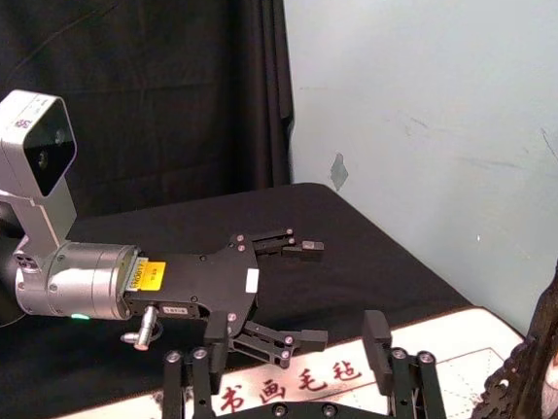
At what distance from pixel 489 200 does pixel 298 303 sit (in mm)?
237

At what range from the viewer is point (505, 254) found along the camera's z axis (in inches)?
15.35

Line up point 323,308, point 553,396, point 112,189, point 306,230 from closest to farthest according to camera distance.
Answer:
point 553,396 → point 323,308 → point 306,230 → point 112,189

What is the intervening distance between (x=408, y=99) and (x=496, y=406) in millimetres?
358

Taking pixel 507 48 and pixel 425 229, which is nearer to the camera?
pixel 507 48

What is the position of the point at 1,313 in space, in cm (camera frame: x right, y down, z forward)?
(-21.1, 7.9, 28.9)

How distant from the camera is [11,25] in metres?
0.665

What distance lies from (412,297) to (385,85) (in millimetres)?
292

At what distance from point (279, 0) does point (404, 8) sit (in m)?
0.434

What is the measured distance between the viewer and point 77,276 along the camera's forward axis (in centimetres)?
26.9

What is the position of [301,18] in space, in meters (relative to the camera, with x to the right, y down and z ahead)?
(0.045, -0.379, 0.751)

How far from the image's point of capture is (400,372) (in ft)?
0.432

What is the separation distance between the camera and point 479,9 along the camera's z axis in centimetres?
36.3

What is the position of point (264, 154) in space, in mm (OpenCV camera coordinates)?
(-34, -134, 920)

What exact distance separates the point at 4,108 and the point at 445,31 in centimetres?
41.4

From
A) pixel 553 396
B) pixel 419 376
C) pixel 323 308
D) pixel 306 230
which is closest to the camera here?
pixel 419 376

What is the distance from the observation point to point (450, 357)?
14.43 inches

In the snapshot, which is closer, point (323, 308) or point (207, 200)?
point (323, 308)

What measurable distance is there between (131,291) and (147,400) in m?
0.133

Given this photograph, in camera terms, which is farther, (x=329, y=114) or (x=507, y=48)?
(x=329, y=114)

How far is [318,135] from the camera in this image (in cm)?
78.1

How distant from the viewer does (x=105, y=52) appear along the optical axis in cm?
74.8

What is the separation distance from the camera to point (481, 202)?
0.408 meters
